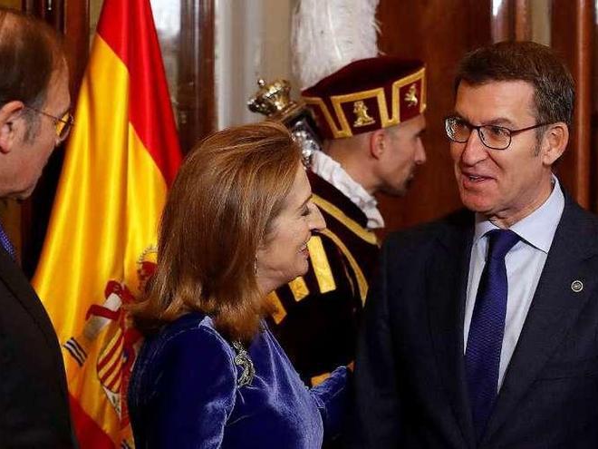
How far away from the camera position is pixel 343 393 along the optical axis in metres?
2.41

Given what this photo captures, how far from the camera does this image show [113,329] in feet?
9.98

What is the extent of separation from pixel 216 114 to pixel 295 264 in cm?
191

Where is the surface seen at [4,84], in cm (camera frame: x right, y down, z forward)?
(-42, -20, 163)

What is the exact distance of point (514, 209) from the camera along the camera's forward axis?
221 cm

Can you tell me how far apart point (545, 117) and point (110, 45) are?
144 cm

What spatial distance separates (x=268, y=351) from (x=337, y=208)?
1.24 m

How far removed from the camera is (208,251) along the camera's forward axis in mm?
1962

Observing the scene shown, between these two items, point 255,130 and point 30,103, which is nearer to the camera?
point 30,103

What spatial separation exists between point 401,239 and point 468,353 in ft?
0.98

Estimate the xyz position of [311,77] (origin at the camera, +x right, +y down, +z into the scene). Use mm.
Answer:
(38, -459, 3571)

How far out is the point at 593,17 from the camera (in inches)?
139

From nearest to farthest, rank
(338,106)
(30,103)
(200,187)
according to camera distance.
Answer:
(30,103) < (200,187) < (338,106)

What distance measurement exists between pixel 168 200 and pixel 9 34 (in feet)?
1.61

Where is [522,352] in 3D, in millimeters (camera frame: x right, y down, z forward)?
(406, 232, 2083)

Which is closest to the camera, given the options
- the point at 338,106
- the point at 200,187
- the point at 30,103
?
the point at 30,103

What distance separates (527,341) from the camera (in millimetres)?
2087

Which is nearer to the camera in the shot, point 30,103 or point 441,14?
point 30,103

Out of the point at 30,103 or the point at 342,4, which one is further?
the point at 342,4

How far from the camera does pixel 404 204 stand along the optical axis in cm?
396

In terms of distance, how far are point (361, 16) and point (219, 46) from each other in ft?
1.72

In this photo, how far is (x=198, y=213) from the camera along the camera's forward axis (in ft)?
6.44

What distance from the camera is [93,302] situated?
3.07 meters
